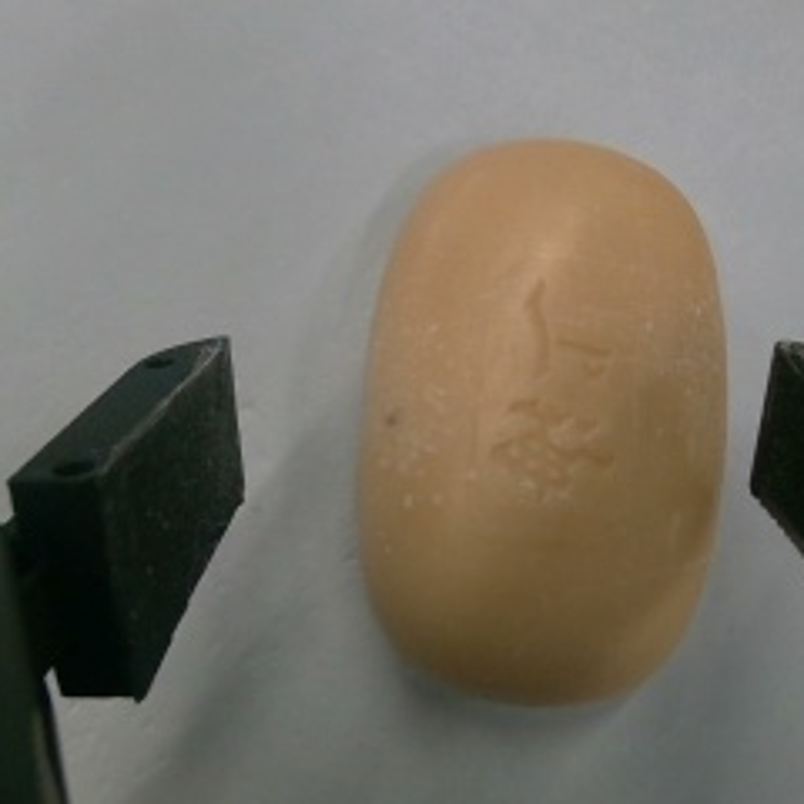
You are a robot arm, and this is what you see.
Query: Distance of the soap bar from the lens?
Result: 10.5 cm
Query: Work out how long the soap bar is.
Result: 8.9 cm
Query: Does the soap bar fit in 3 cm of space side to side?
Result: No
